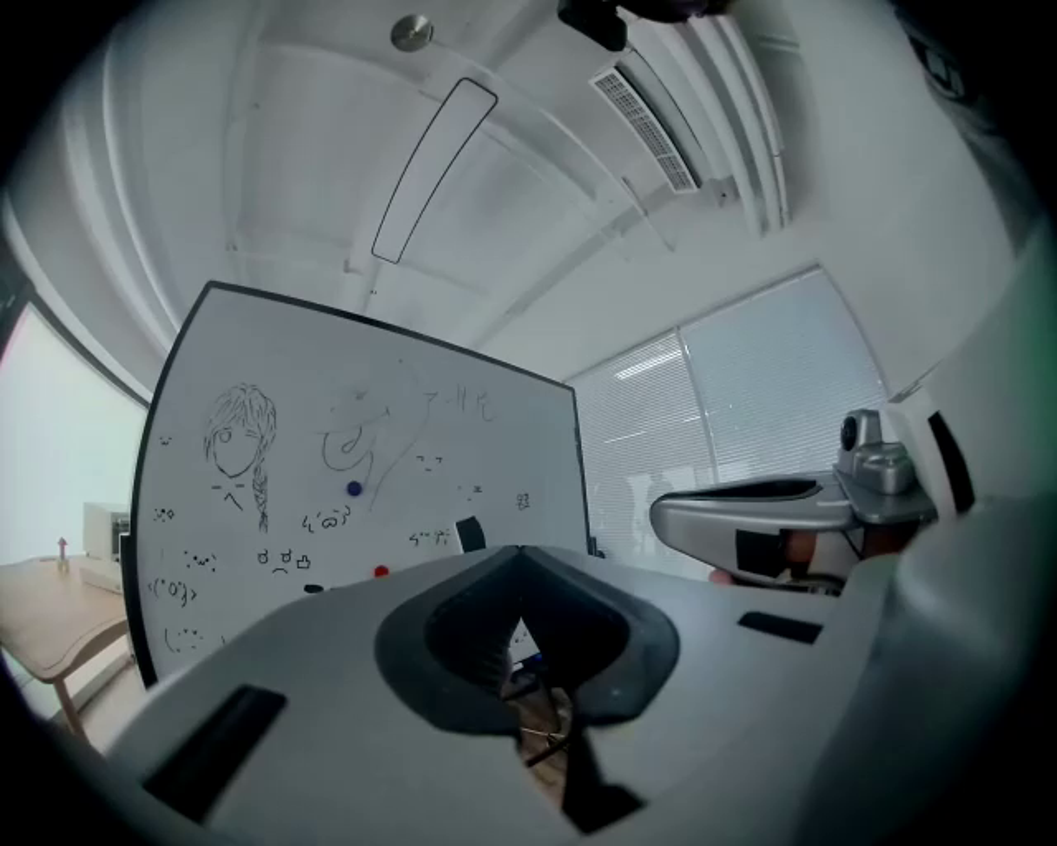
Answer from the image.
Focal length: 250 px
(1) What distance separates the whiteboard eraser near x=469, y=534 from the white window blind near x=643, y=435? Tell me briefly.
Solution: approx 160.0 centimetres
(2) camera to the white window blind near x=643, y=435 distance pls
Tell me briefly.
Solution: 178.5 centimetres, roughly.
